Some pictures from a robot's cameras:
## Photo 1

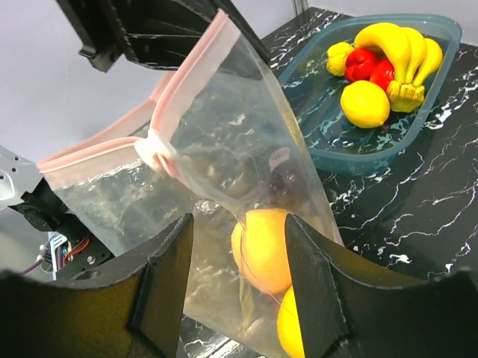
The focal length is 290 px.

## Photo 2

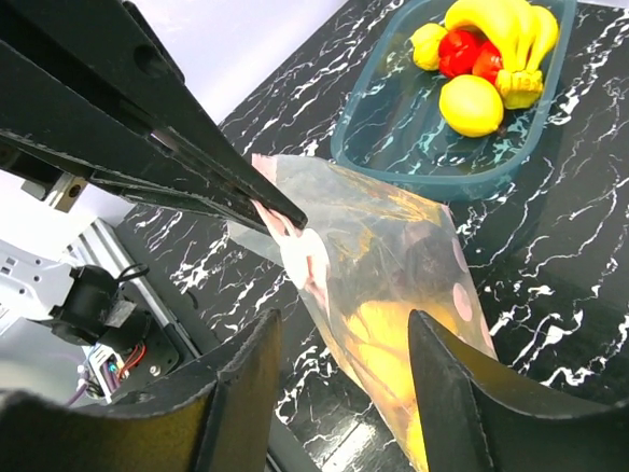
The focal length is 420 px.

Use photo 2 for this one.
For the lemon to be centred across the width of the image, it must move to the left.
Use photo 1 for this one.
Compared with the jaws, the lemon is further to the right in the image.
